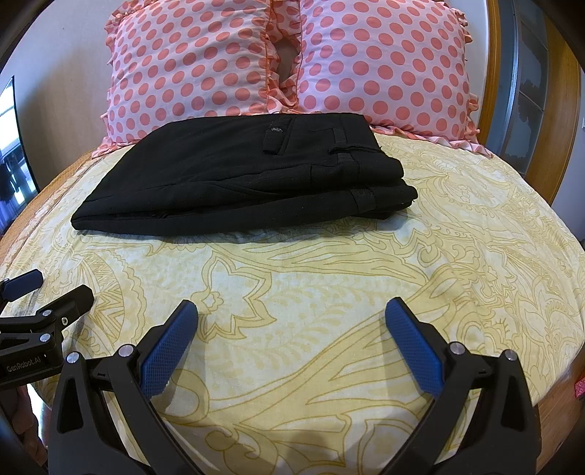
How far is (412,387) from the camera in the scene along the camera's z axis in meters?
0.08

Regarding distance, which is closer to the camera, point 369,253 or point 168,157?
point 369,253

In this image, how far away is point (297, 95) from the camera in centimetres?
38.5

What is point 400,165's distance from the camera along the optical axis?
14.4 centimetres

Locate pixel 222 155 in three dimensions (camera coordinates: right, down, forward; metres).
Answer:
(-0.069, -0.081, 0.204)

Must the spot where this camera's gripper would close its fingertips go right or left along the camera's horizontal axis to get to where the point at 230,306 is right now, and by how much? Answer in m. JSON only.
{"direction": "left", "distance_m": 0.034}

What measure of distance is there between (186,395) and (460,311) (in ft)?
0.49

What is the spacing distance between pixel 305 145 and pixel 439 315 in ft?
0.62

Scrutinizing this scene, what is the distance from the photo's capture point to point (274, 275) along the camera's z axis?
0.426 feet

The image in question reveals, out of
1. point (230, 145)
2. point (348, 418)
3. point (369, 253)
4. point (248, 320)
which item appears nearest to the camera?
point (348, 418)

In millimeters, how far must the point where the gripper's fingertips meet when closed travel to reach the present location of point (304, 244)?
38

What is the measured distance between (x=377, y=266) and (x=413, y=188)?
6.6cm

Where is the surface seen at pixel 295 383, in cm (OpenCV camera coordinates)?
(0.2, 6.5, 8.5)

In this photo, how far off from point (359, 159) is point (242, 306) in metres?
0.13

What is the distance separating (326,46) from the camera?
0.973ft

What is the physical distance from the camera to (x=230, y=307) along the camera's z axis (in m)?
0.11

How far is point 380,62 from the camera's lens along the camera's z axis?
0.28 m

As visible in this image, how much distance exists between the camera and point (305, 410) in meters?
0.07

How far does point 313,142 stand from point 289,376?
207 mm

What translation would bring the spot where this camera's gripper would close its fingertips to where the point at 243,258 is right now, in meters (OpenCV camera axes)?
(-0.032, -0.023, 0.010)

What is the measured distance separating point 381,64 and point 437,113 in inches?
5.55

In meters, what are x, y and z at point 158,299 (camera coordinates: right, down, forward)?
(-0.080, 0.037, 0.115)

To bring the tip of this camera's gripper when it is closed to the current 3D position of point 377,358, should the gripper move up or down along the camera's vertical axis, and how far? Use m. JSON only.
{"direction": "down", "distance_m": 0.022}

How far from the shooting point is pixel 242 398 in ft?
0.26

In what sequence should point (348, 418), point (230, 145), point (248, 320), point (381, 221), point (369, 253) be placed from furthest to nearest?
point (230, 145) → point (381, 221) → point (369, 253) → point (248, 320) → point (348, 418)

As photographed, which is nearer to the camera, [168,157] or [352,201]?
[352,201]

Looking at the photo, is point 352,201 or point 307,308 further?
point 352,201
